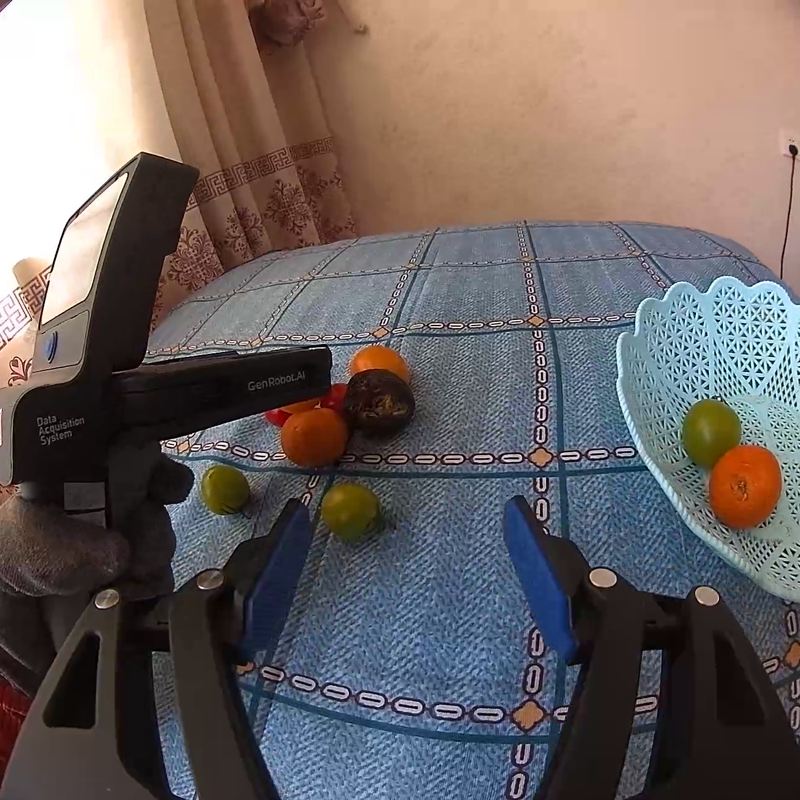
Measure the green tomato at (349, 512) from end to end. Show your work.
Real size ≈ 2.9 cm
Endpoints: (320, 512), (380, 512)
Size in the image = 380 - 320 = 60 px
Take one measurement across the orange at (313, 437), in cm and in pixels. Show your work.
Real size ≈ 3.9 cm
Endpoints: (281, 443), (348, 432)
Size in the image = √((348 - 281)² + (443 - 432)²) = 68 px
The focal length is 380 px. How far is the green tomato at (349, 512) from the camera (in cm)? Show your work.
Depth = focal length · real size / size in the image = 380 · 2.9 / 60 = 18.4 cm
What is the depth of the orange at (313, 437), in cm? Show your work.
Depth = focal length · real size / size in the image = 380 · 3.9 / 68 = 21.8 cm
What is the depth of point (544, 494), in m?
0.177
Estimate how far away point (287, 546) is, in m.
0.095
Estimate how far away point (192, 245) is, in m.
0.548
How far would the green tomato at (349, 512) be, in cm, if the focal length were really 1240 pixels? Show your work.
Depth = focal length · real size / size in the image = 1240 · 2.9 / 60 = 59.9 cm
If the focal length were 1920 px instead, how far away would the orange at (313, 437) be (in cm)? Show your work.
Depth = focal length · real size / size in the image = 1920 · 3.9 / 68 = 110.1 cm
